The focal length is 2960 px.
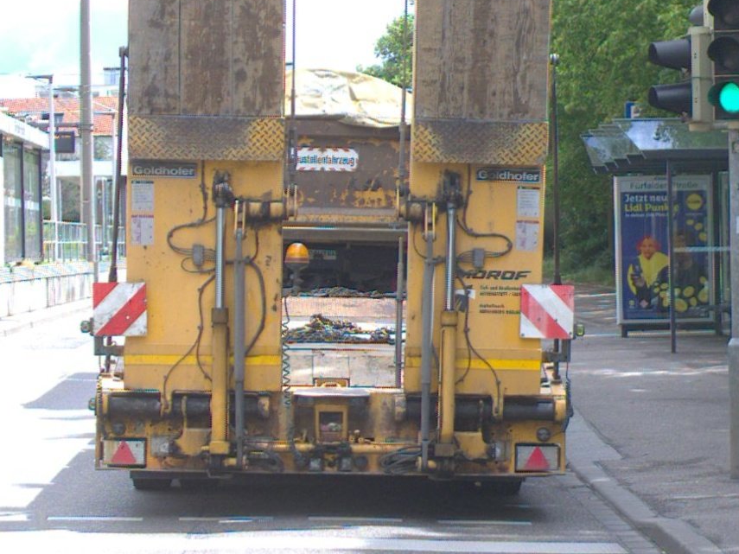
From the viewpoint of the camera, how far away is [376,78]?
2674 centimetres

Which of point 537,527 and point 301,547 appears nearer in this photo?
point 301,547

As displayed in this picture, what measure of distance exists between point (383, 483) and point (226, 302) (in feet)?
4.09

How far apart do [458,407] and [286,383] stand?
35.7 inches

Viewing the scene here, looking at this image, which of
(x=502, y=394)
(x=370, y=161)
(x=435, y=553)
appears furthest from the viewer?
(x=370, y=161)

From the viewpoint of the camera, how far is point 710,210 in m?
40.0

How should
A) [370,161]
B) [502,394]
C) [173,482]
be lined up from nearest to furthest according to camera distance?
[502,394] → [173,482] → [370,161]

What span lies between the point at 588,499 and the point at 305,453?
9.03 ft

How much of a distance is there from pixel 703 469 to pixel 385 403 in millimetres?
4104

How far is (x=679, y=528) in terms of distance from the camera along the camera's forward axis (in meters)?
15.1

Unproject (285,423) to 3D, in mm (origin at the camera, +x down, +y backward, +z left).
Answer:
(757, -15402, 435)

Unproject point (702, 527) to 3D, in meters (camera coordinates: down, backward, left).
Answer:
(1.25, -14.82, -1.66)

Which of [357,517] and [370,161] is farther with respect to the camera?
[370,161]

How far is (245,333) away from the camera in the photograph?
15291 mm

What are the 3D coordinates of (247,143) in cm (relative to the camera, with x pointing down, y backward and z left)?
(-68, -1517, 63)

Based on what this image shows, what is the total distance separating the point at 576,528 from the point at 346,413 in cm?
138

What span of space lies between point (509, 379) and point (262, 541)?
10.3ft

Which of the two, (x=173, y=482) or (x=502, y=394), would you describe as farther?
(x=173, y=482)

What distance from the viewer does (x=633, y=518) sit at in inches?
643

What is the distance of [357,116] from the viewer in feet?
86.6

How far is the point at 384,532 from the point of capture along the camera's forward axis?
15283 mm

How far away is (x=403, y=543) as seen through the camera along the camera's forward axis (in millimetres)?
14908

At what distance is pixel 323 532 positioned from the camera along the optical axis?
50.0 feet
